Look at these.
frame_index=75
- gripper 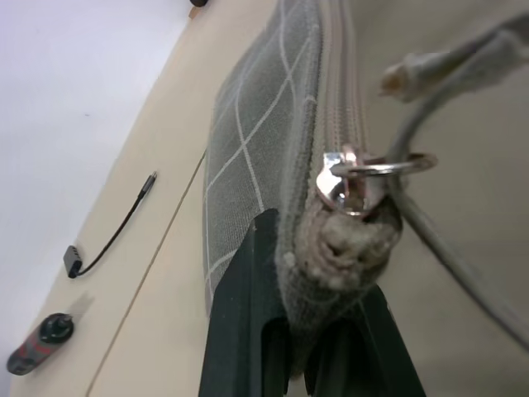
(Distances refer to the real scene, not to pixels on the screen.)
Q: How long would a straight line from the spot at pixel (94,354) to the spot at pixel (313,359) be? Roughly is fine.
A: ~30 cm
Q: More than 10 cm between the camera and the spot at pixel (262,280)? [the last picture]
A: No
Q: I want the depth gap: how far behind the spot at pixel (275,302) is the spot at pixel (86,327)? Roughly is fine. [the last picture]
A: 27 cm farther.
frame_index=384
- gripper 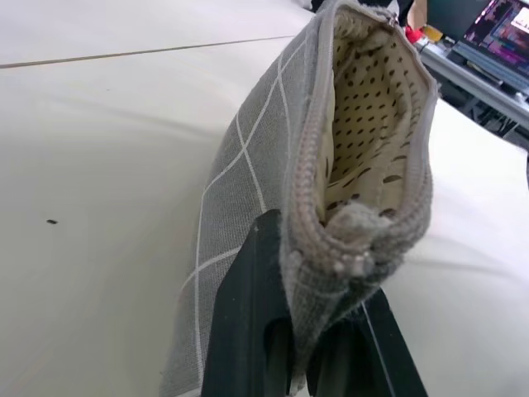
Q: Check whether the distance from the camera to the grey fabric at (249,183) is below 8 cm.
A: No
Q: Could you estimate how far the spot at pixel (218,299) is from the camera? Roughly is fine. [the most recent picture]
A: 6 cm.
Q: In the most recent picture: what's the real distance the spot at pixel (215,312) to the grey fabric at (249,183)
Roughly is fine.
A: My estimate is 6 cm.
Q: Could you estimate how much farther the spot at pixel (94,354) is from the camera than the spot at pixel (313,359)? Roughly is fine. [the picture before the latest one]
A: It's 22 cm farther away.
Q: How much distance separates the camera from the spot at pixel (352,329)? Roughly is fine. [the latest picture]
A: Depth: 6 cm.
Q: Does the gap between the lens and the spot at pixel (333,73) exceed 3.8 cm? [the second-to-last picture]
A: Yes
